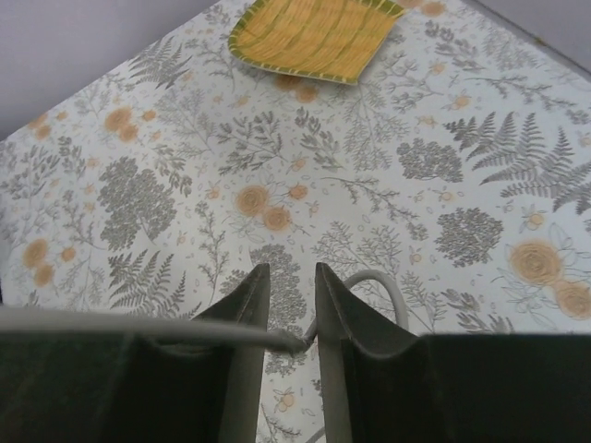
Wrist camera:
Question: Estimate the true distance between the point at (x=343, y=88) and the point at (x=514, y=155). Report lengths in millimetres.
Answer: 213mm

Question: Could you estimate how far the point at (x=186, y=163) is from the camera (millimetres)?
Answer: 469mm

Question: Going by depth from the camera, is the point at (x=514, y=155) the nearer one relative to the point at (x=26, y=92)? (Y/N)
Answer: Y

